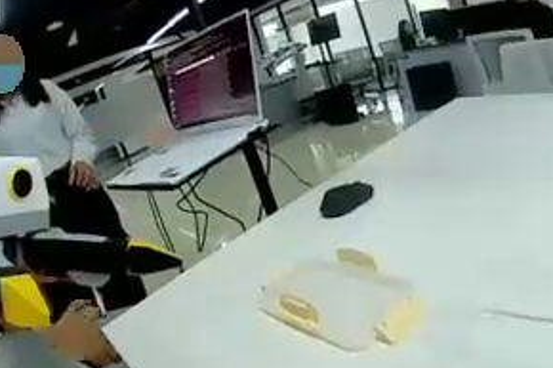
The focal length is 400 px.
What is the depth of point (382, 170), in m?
0.799
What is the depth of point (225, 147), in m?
0.762
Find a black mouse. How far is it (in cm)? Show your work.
Location: (342, 197)
Endpoints: (321, 207), (372, 190)
Size in the image = sqrt((372 - 321)^2 + (207 - 190)^2) = 54 px
Real size ≈ 9.3 cm
Distance from the camera = focal length * real size / size in the image = 400 * 9.3 / 54 = 68.9 cm
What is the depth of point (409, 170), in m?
0.752
